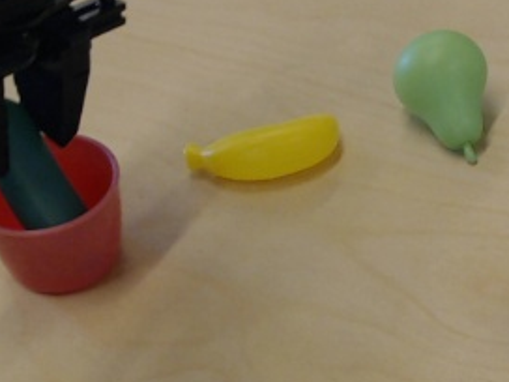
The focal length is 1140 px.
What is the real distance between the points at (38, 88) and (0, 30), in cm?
5.4
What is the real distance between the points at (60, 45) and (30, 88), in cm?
3.6
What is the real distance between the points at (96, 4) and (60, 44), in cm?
2.8
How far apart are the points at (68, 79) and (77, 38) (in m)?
0.02
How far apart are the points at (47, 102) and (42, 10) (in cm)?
5.1
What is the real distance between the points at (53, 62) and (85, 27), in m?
0.02
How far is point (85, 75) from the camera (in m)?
0.43
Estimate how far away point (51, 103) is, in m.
0.43
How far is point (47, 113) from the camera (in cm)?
44.0
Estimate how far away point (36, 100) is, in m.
0.44
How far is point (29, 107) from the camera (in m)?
0.45
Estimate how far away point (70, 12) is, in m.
0.41
